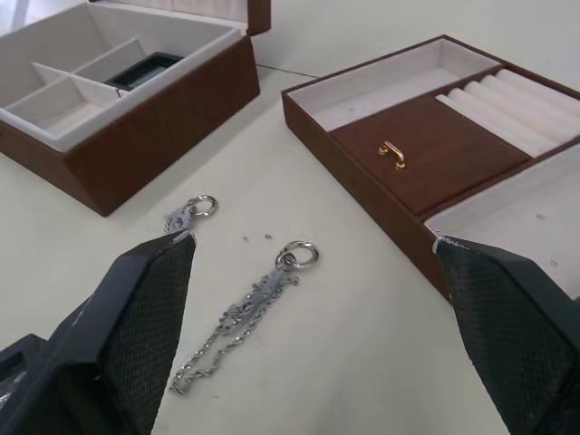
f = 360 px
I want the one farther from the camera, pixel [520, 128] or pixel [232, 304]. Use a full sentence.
In this photo, of pixel [520, 128] and pixel [232, 304], the more distant one is pixel [520, 128].
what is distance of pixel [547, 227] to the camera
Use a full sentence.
The camera is separated from pixel [547, 227] by 182mm.
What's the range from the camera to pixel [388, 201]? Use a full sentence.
Pixel [388, 201] lies at roughly 179mm from the camera.
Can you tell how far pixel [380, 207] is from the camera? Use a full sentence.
The camera sees pixel [380, 207] at a depth of 189mm.
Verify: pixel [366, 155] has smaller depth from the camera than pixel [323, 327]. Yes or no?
No.
